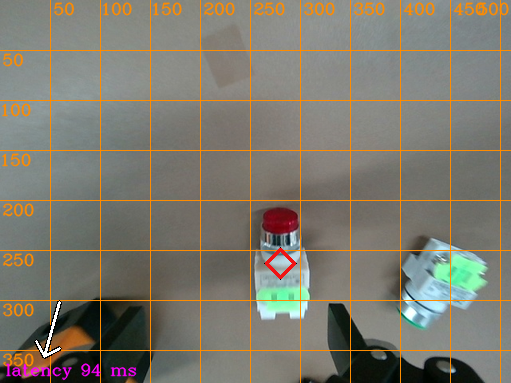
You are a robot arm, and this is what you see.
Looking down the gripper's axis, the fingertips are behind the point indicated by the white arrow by 33 millimeters.
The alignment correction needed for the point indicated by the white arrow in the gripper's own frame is 130 millimeters left and 47 millimeters down.
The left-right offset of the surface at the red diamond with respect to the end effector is 25 millimeters right.
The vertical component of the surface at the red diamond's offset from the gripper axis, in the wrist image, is 13 millimeters up.
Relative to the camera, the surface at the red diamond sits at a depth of 205 millimeters.
